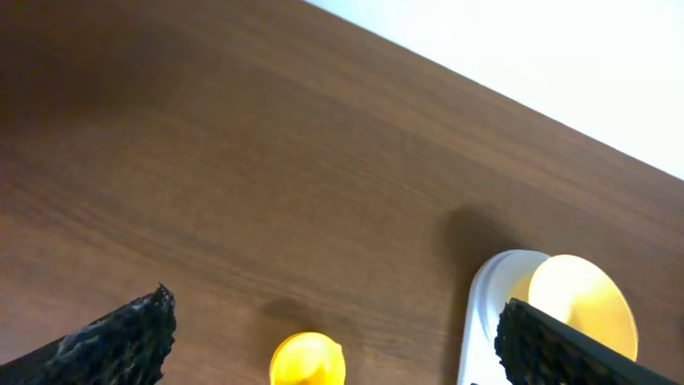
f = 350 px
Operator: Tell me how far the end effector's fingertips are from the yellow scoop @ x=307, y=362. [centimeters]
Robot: Estimated at 24.9 cm.
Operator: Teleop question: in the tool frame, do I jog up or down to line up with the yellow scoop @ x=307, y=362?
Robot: The gripper should go down.
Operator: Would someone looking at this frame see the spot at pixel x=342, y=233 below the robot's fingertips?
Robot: No.
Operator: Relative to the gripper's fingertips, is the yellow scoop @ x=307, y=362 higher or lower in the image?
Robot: The yellow scoop @ x=307, y=362 is lower in the image.
